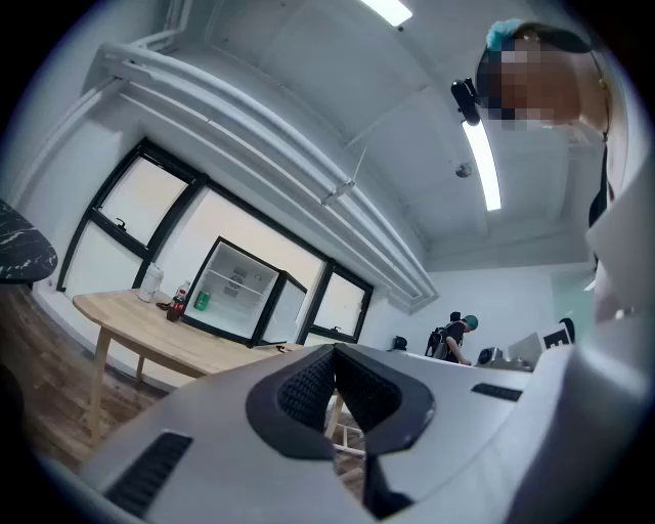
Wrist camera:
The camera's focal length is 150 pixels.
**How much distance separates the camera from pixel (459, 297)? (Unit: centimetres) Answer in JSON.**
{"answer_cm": 214.4}

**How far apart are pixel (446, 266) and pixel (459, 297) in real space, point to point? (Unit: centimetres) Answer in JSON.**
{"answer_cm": 65.8}

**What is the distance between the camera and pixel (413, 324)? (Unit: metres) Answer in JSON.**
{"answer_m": 2.494}

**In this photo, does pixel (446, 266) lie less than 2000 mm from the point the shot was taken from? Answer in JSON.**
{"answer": false}

